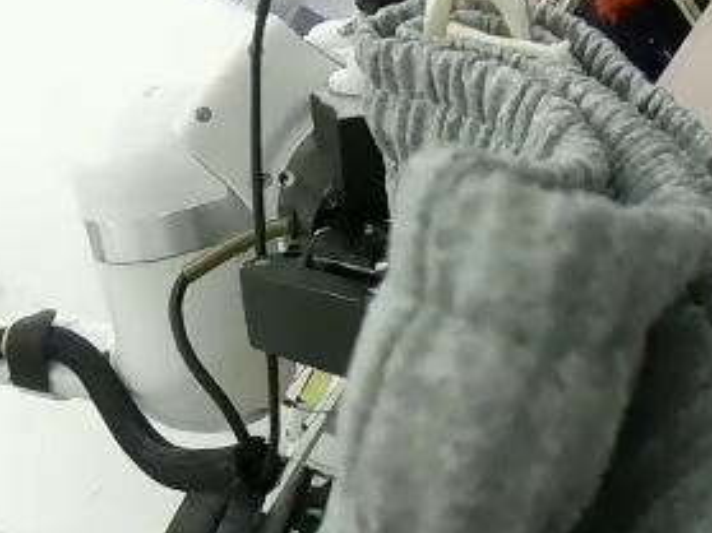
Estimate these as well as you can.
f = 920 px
The waistband at x=542, y=360 is how far from the camera in m?
0.08
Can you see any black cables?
Yes, there are black cables in view.
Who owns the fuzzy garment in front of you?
I can't tell from a photo.
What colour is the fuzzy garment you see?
Grey.
